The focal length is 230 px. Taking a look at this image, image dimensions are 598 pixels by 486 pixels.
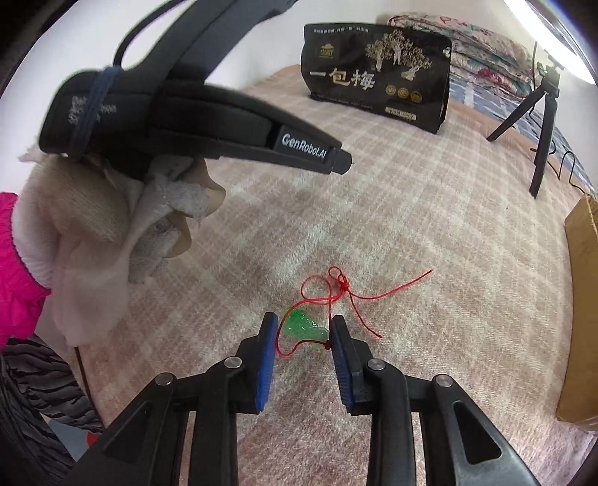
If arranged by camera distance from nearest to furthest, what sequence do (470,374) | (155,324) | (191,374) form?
(470,374), (191,374), (155,324)

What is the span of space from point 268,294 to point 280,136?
10.9 centimetres

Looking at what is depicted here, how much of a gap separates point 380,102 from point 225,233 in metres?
0.285

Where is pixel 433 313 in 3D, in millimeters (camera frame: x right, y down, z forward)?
(85, 35, 128)

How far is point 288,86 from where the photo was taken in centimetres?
38.2

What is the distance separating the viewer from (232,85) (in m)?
0.391

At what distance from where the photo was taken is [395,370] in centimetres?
7.0

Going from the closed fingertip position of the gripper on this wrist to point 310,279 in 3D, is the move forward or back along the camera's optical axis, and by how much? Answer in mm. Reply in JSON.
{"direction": "forward", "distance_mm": 24}

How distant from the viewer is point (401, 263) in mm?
150

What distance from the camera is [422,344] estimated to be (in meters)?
0.119

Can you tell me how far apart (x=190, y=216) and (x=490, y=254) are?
21.1 centimetres

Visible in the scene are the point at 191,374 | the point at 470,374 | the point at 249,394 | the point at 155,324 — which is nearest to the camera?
the point at 249,394

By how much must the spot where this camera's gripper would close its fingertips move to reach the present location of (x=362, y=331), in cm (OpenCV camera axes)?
(3.6, 0.6, 0.1)

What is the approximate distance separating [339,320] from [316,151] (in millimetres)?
79

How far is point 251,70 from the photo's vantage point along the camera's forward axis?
1.307 ft

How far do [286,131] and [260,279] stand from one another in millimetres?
112

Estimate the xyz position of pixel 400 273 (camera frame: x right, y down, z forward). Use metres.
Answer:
(0.068, 0.009, 0.146)

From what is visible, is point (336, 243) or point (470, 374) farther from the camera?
point (336, 243)

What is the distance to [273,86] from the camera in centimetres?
39.6

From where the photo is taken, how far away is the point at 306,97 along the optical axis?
33.6cm

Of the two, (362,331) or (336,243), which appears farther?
(336,243)

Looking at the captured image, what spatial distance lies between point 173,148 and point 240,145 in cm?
1.9

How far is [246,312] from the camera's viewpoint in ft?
0.485

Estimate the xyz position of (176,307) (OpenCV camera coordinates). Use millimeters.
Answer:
(-95, 37, 155)

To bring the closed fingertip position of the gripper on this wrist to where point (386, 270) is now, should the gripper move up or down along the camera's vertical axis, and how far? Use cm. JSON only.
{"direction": "up", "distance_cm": 3.0}

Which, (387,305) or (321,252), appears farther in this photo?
(321,252)

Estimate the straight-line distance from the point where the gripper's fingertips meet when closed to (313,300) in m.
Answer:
0.021
